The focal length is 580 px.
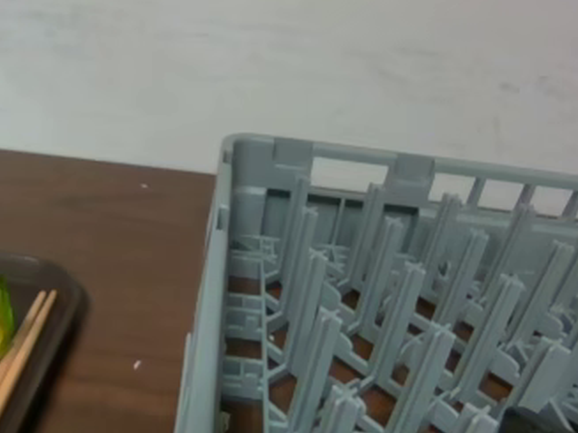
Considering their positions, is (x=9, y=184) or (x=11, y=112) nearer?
(x=9, y=184)

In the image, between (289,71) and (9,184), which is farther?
(289,71)

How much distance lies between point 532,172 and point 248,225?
0.719 ft

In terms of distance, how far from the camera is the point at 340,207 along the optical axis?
1.475ft

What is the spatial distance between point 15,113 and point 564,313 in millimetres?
524

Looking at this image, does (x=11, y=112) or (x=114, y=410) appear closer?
(x=114, y=410)

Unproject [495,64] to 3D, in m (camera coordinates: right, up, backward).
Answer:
(0.193, 0.144, -0.589)

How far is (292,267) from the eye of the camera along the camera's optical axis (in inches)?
15.98

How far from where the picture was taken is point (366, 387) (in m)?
0.34

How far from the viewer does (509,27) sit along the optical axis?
22.67 inches

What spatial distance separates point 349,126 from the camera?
604mm

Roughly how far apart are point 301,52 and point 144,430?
39.5 centimetres

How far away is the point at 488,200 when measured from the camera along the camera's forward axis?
52.7 cm

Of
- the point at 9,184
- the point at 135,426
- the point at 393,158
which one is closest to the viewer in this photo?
the point at 135,426

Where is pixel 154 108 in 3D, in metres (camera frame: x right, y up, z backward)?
(-0.137, 0.110, -0.577)

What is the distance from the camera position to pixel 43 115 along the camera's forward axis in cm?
57.0

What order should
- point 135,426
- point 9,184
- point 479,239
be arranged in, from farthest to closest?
point 9,184
point 479,239
point 135,426

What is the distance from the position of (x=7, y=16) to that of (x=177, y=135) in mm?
198

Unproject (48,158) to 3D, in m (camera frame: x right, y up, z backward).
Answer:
(-0.253, 0.062, -0.578)

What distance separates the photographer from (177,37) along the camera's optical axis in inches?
21.63

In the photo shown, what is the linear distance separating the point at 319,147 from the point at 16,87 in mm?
327

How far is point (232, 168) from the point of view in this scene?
1.358 ft

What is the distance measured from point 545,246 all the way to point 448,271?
0.230 ft
